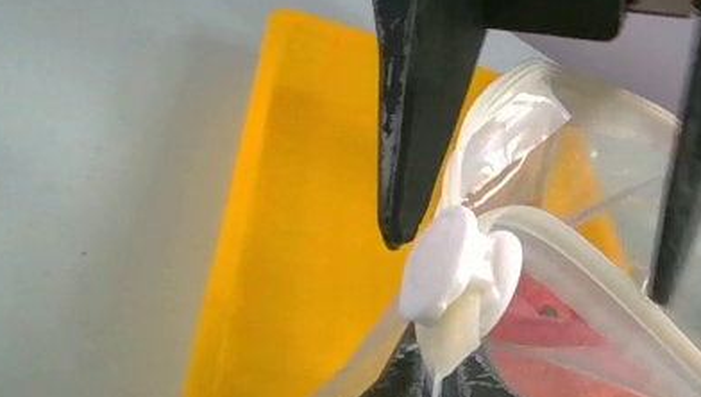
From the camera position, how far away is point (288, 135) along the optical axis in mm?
574

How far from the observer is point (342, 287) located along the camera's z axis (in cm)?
46.9

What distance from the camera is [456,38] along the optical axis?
18.6cm

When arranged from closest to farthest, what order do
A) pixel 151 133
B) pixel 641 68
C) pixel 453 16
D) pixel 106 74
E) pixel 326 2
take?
pixel 453 16 → pixel 151 133 → pixel 106 74 → pixel 326 2 → pixel 641 68

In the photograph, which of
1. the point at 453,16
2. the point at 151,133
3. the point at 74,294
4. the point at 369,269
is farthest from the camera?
the point at 151,133

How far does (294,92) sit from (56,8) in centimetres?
18.7

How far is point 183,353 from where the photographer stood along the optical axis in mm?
405

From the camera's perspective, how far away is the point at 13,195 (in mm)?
459

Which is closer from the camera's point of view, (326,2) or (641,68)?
(326,2)

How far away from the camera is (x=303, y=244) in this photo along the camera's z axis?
49.0 centimetres

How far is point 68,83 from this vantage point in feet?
1.821

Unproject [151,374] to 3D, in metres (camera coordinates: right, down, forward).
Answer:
(-0.097, 0.087, 0.390)

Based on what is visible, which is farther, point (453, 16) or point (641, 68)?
point (641, 68)

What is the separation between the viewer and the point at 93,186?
48.3cm

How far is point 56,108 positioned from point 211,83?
11.8 cm

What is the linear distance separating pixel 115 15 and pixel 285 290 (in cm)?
30.5

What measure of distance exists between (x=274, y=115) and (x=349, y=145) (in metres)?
0.060

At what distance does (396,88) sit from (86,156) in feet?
1.245

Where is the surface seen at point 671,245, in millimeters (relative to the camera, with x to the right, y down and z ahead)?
(63, 9, 144)

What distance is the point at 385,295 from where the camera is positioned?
476 mm

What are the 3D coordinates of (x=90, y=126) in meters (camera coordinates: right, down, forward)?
(-0.165, -0.046, 0.526)

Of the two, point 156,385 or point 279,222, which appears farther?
point 279,222

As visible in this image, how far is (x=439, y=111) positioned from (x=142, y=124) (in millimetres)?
397
